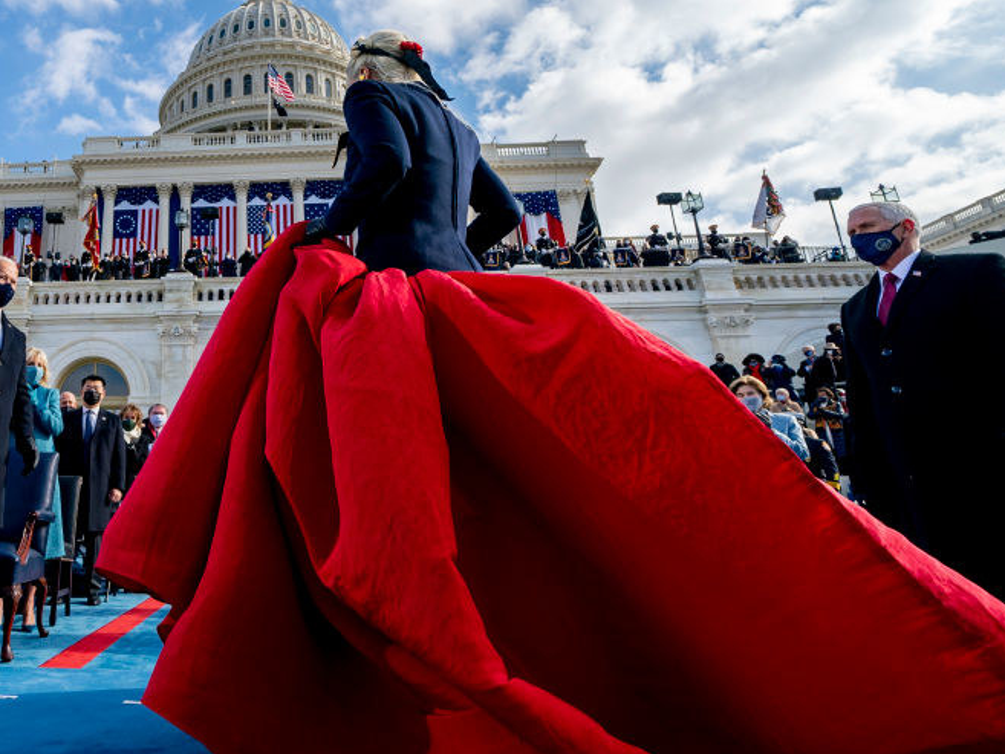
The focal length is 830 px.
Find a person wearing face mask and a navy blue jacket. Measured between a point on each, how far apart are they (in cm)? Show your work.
Person wearing face mask: at (979, 430), depth ~ 258.3 cm
Navy blue jacket: at (416, 184), depth ~ 240.7 cm
Gap in the image plane ~ 190.3 cm
Depth gap = 258.3 - 240.7 = 17.6 cm
Total distance = sqrt(gap in the image plane**2 + depth gap**2) = sqrt(190.3**2 + 17.6**2) = 191.1 cm
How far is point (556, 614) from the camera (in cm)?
197.9
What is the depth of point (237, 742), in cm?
182.9
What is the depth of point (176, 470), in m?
2.098
